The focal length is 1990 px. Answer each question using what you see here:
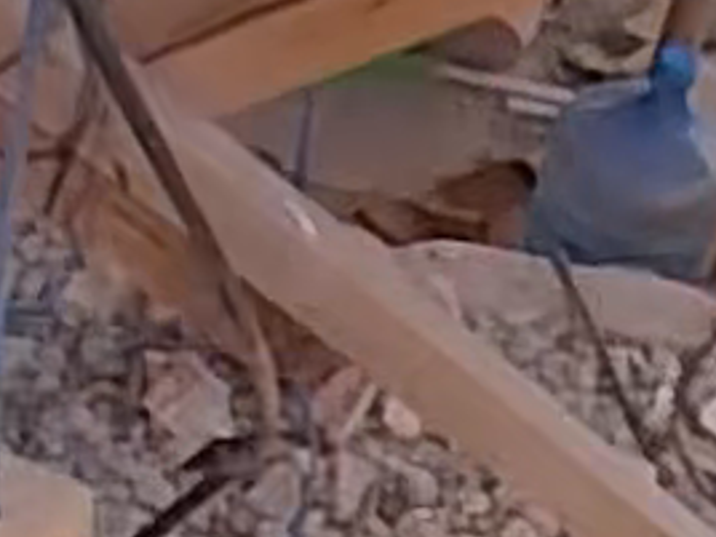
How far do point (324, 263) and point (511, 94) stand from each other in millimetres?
1803

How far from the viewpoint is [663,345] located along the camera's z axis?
2.126m

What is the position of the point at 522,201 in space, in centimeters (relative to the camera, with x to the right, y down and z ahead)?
(20.8, -8.5, 259.0)

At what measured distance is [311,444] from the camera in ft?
6.249

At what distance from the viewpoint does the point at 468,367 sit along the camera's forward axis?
1.199 m

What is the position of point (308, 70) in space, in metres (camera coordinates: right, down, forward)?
(-0.027, -0.107, 1.084)

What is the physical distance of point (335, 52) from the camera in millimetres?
1074

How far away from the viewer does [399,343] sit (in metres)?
1.180

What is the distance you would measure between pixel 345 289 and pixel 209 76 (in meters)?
0.151

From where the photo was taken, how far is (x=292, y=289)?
3.690 ft

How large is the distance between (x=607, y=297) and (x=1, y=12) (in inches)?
51.81

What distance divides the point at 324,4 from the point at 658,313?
1.220 m

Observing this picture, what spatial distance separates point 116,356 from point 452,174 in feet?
3.135

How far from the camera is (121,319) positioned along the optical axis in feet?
6.632

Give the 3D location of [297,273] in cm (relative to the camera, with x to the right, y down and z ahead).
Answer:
(-3.4, 0.3, 112.0)

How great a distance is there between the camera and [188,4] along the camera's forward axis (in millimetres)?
1038

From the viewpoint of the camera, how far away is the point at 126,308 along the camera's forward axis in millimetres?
2028
